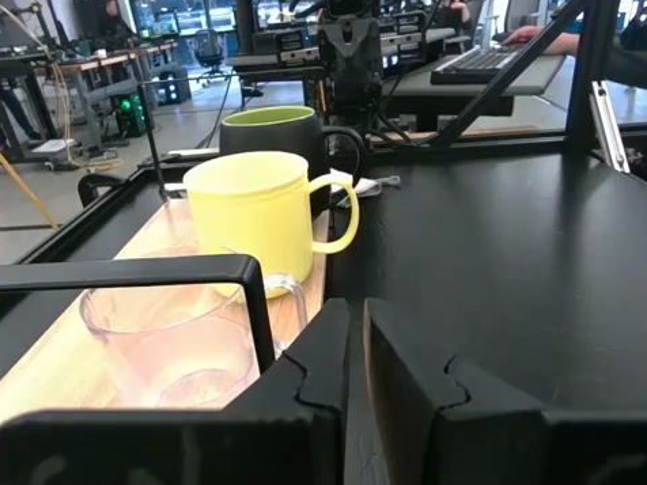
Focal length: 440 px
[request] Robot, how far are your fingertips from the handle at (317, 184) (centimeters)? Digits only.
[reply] 21.7
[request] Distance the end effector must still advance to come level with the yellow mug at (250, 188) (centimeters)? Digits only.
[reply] 18.4
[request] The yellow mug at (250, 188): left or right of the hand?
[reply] left
